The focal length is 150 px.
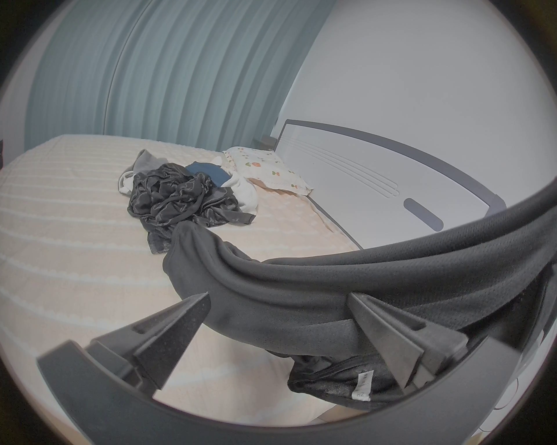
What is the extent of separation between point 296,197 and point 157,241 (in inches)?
27.39

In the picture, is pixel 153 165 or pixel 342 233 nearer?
pixel 153 165

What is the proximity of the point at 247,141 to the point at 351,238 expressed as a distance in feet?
4.870

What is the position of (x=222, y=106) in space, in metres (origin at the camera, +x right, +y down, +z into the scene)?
(-0.518, -1.099, 1.161)

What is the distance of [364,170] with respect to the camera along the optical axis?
56.6cm

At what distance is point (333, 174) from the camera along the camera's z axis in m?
0.711

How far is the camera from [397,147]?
44.4 centimetres

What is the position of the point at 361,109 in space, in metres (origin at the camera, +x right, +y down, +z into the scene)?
(0.422, -0.570, 0.586)

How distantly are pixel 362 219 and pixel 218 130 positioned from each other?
1.480m

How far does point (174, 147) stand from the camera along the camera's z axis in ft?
2.778

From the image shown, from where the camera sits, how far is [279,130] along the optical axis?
134.0cm

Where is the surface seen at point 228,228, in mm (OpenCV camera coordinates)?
(-135, 17, 400)

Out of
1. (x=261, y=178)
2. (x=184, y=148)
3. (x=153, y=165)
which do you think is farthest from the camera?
(x=184, y=148)

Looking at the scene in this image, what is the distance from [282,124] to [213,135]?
0.691 metres

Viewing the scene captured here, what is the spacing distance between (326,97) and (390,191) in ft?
2.642

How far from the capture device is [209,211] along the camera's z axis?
0.385 meters

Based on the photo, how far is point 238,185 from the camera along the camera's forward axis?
1.516 ft

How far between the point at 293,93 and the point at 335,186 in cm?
119.1

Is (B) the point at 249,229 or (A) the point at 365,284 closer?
(A) the point at 365,284

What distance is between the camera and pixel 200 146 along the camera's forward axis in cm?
130.7

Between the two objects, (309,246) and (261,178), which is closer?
(309,246)

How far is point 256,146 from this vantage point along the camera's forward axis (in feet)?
4.946

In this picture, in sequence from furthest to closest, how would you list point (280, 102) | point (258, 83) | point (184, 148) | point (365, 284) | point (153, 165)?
point (280, 102) > point (258, 83) > point (184, 148) > point (153, 165) > point (365, 284)
